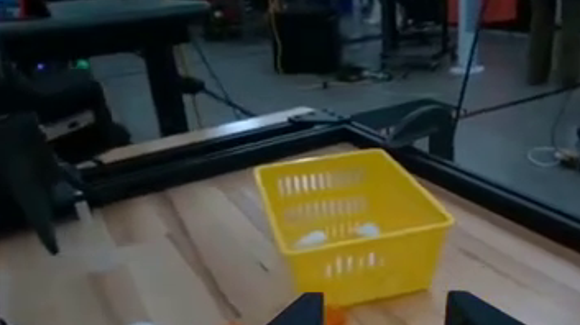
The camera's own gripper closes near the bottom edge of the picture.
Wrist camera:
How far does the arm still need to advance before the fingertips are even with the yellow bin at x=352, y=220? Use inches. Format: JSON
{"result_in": 13.3}
